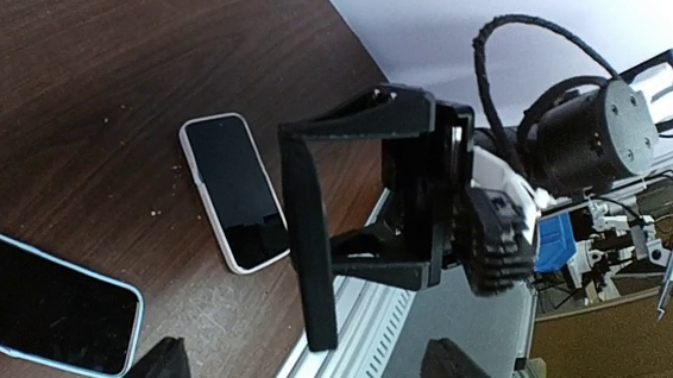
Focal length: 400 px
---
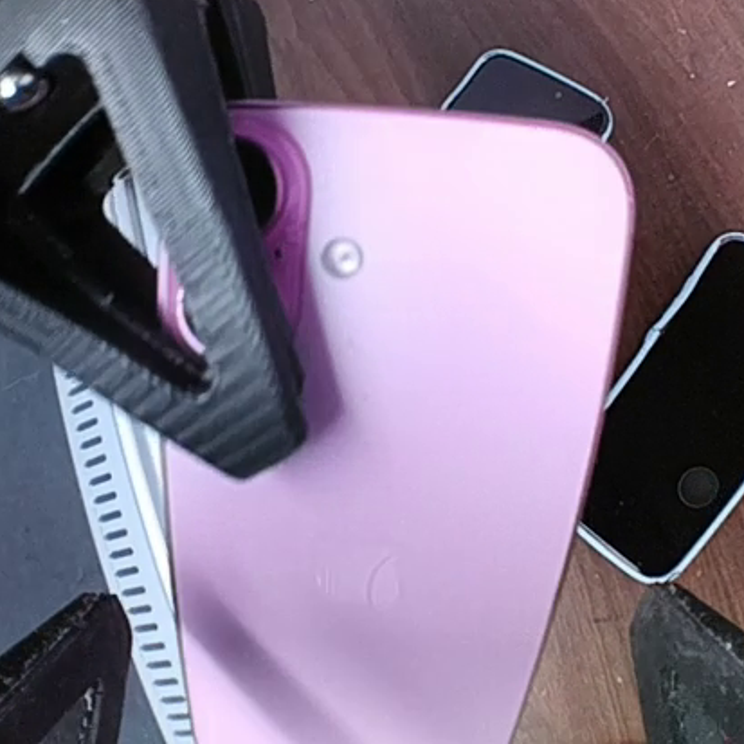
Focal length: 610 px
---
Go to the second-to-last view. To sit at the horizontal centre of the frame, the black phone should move right.
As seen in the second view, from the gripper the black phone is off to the right.
